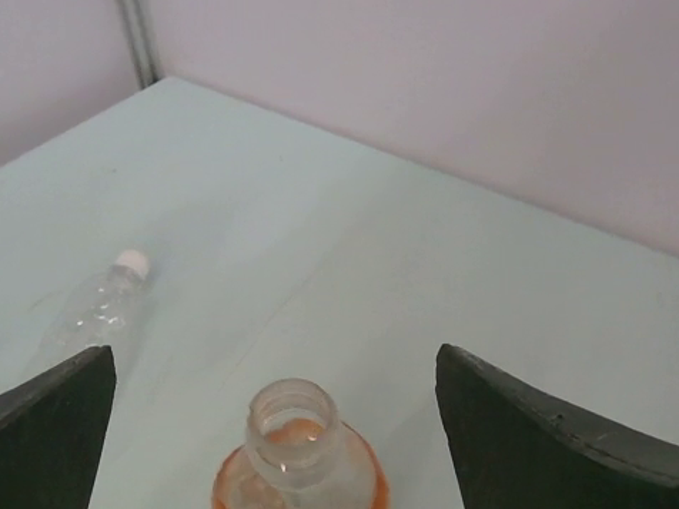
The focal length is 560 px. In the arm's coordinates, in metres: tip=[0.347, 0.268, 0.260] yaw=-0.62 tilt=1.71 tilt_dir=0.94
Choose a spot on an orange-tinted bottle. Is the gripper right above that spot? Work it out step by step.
Orange-tinted bottle: pixel (300, 506)
Going straight down, the gripper lands at: (281, 419)
Error right in the image ≈ 0.004 m
Error up in the image ≈ -0.012 m
Image right, in the arm's axes = (cos(yaw), sin(yaw)) = (cos(-0.62), sin(-0.62)) = (0.814, -0.581)
Image up, in the arm's axes = (-sin(yaw), cos(yaw)) = (0.581, 0.814)
Move = error right × image right + error up × image up = 0.004 × (0.814, -0.581) + (-0.012) × (0.581, 0.814) = (-0.004, -0.012) m
Target = tip + move = (0.347, 0.268) + (-0.004, -0.012) = (0.343, 0.256) m
Distance to move = √((-0.004)² + (-0.012)²) = 0.013 m
Lined up (within 0.02 m)? 0.013 < 0.02, so yes
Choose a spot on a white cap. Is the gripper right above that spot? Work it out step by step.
White cap: pixel (133, 260)
Going straight down, the gripper lands at: (281, 419)
Error right in the image ≈ -0.139 m
Error up in the image ≈ 0.277 m
Image right, in the arm's axes = (cos(yaw), sin(yaw)) = (cos(-0.62), sin(-0.62)) = (0.814, -0.581)
Image up, in the arm's axes = (-sin(yaw), cos(yaw)) = (0.581, 0.814)
Move = error right × image right + error up × image up = -0.139 × (0.814, -0.581) + 0.277 × (0.581, 0.814) = (0.048, 0.306) m
Target = tip + move = (0.347, 0.268) + (0.048, 0.306) = (0.395, 0.574) m
Distance to move = √(0.048² + 0.306²) = 0.310 m
Lined up (within 0.02 m)? 0.310 ≥ 0.02, so no
